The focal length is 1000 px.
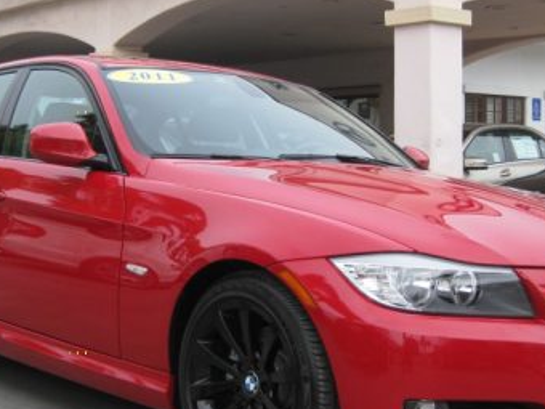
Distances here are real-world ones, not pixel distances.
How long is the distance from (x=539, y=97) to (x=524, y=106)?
614 mm

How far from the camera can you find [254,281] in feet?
11.2

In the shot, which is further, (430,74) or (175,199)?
(430,74)

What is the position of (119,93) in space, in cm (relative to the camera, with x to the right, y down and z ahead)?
(-67, -48, 437)

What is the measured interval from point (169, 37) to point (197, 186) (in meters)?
15.1

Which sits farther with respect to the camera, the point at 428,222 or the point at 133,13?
the point at 133,13

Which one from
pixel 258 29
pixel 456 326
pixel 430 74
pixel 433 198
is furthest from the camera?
pixel 258 29

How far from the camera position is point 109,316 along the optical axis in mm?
3949

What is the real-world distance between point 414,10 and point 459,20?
53 cm

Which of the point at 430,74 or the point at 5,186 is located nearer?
the point at 5,186

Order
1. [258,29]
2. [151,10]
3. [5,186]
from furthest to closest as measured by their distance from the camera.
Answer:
[258,29], [151,10], [5,186]

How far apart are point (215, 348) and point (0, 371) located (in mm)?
2128

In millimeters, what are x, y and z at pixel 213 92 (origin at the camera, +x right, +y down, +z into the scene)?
(-271, -519, 4628)

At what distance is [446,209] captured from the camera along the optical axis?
140 inches

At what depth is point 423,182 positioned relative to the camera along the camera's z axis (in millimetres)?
4127

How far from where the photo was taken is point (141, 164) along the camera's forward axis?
4.01 m

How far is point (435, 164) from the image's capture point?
10.8 m

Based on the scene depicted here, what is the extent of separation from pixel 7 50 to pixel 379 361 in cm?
1905

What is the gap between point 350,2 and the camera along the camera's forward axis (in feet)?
46.8

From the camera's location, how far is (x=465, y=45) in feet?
64.4

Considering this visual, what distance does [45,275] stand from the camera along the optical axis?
14.0ft

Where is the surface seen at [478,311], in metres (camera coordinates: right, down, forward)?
(0.64, 0.33, 3.14)

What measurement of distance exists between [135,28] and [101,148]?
10.8m
